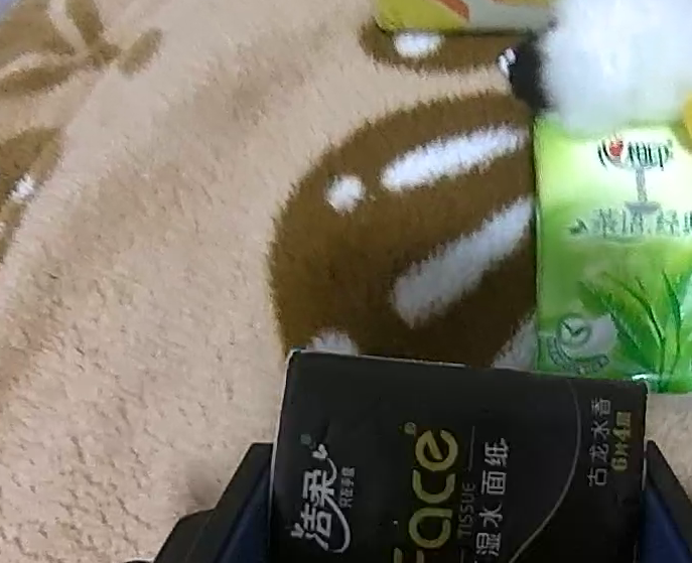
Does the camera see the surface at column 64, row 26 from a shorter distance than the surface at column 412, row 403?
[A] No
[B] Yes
A
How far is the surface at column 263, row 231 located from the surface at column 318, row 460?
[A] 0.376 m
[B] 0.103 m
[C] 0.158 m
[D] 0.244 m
B
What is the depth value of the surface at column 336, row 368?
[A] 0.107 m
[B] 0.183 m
A
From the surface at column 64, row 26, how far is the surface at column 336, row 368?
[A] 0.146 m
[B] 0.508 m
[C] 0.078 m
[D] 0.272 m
D
